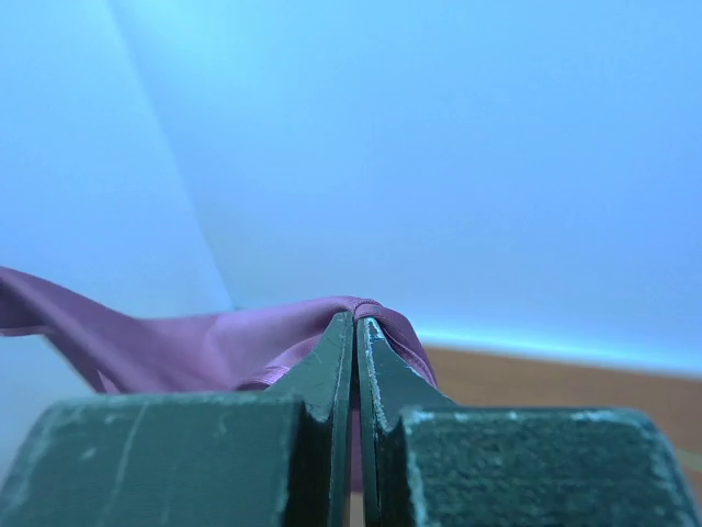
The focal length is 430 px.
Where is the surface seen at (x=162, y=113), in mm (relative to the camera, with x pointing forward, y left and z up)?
(958, 441, 351)

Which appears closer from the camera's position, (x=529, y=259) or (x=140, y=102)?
(x=529, y=259)

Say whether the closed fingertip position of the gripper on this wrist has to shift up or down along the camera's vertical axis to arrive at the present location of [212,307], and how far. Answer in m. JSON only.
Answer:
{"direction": "down", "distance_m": 0.087}

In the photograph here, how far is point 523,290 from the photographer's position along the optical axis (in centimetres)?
84.1

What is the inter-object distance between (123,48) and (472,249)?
853 millimetres

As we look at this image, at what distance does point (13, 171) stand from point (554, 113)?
3.030 feet

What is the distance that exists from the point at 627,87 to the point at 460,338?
0.559m

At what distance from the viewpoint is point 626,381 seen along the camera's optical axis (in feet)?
2.499

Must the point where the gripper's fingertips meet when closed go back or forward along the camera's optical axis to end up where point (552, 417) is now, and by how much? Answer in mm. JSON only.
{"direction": "back", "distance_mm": 117}

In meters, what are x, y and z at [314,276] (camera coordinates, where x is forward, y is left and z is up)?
(1.045, 0.110, -0.014)

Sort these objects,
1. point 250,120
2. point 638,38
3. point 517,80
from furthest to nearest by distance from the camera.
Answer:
point 250,120 → point 517,80 → point 638,38

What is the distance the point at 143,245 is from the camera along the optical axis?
1000mm

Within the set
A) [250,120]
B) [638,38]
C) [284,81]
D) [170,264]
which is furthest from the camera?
[170,264]

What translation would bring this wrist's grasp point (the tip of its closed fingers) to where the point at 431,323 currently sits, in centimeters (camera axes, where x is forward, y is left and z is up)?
(83.0, -16.4, -10.2)

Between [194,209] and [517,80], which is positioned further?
[194,209]

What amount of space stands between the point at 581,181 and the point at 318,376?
2.373 feet

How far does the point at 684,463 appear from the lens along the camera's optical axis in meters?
0.623

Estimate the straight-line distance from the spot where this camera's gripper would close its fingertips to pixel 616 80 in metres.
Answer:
0.645

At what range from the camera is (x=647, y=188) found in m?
0.659

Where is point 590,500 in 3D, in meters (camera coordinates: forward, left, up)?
(0.029, -0.016, -0.016)

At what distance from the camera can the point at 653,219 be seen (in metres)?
0.680

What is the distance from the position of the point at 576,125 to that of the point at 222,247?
855 mm

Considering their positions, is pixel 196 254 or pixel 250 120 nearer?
pixel 250 120

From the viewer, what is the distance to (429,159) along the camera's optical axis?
0.770m

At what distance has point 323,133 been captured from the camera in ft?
2.705

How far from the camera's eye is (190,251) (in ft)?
3.692
